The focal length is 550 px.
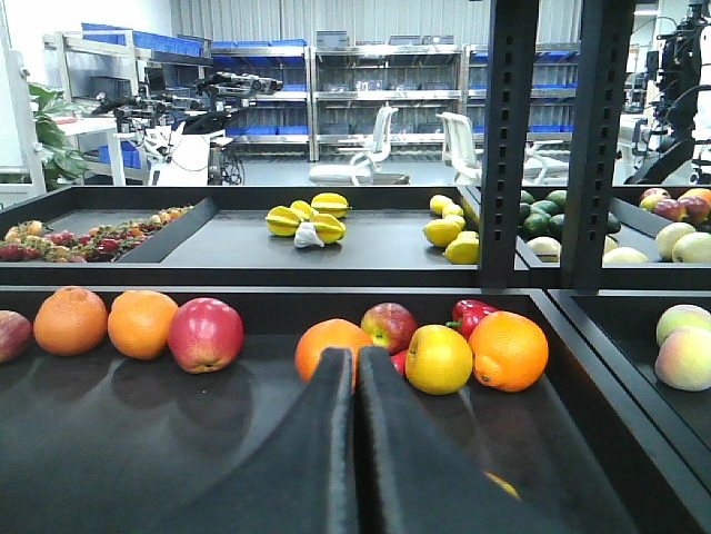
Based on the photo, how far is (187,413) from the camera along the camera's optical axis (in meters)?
0.638

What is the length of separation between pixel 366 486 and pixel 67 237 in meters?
1.338

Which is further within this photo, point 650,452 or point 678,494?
point 650,452

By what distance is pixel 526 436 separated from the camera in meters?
0.592

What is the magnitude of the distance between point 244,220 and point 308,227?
323 mm

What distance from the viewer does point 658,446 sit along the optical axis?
0.465 meters

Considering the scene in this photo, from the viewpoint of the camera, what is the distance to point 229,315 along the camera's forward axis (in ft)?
2.358

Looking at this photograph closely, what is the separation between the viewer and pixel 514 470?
53.9 centimetres

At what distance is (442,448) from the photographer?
79mm

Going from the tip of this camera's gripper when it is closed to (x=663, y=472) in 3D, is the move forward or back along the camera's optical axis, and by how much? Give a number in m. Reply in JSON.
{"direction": "forward", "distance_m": 0.312}

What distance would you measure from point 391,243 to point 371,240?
51 mm

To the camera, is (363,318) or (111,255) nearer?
(363,318)

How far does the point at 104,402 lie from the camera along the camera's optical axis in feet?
2.164

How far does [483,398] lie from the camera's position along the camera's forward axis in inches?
26.05

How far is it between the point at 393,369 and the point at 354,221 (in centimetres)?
136.0

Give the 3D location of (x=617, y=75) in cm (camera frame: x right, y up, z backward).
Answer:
(33.6, 23.3, -73.8)

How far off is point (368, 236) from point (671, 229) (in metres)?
0.650

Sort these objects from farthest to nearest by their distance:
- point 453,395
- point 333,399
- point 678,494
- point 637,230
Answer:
point 637,230 > point 453,395 > point 678,494 > point 333,399

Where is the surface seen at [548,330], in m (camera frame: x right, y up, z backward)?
(0.238, -0.104, -0.713)

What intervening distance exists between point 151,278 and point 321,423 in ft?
2.975

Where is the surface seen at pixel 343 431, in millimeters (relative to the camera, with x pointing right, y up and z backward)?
(-3, -28, -85)

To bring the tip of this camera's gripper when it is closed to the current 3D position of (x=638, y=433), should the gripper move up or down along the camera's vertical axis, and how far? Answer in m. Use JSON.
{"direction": "down", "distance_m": 0.129}

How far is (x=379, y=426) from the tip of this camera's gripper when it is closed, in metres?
0.036

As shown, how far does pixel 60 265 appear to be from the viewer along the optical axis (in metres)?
0.930

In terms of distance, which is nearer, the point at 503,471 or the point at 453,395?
the point at 503,471

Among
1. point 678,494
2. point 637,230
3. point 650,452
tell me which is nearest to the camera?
point 678,494

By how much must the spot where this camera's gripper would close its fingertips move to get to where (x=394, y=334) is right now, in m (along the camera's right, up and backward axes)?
(0.042, -0.082, -0.609)
